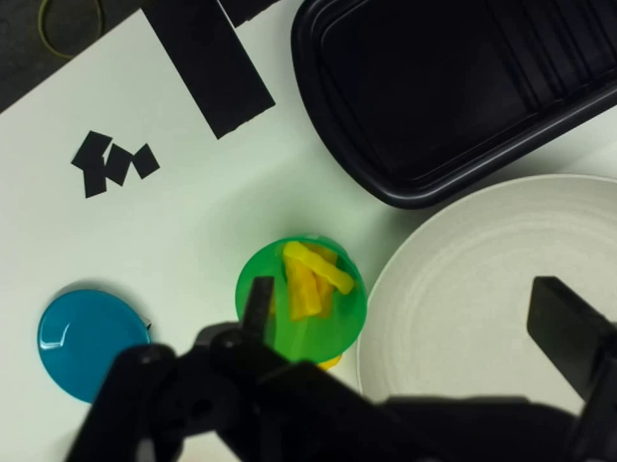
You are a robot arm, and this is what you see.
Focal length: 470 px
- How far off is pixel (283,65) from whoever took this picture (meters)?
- 0.326 meters
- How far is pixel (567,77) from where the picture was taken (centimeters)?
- 30.2 centimeters
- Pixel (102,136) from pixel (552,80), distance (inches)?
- 12.4 inches
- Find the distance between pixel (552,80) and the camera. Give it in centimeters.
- 30.4 centimeters
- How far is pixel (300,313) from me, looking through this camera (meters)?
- 0.308 meters
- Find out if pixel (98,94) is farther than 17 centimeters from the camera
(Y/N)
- Y
